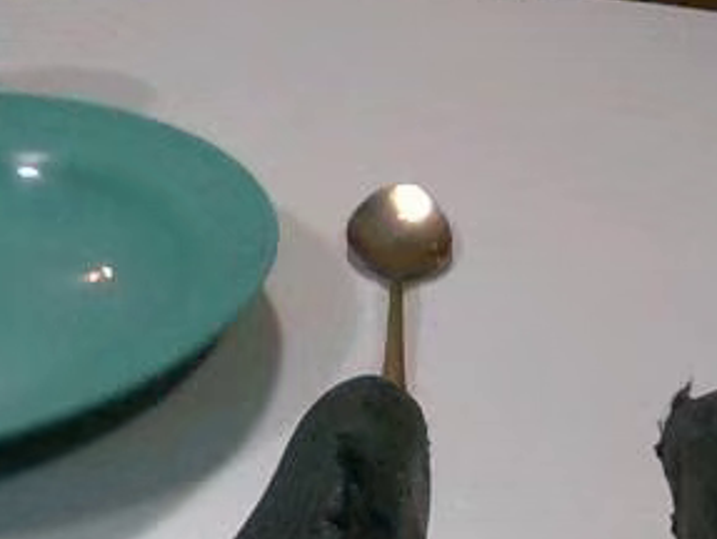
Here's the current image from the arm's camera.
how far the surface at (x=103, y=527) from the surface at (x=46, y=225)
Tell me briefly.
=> distance from the surface at (x=103, y=527) to the surface at (x=46, y=225) is roughly 13.8 centimeters
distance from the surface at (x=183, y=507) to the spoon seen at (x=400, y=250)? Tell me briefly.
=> The Euclidean distance from the surface at (x=183, y=507) to the spoon seen at (x=400, y=250) measures 14.4 centimeters.
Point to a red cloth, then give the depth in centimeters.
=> This image doesn't seem to have a red cloth in it.
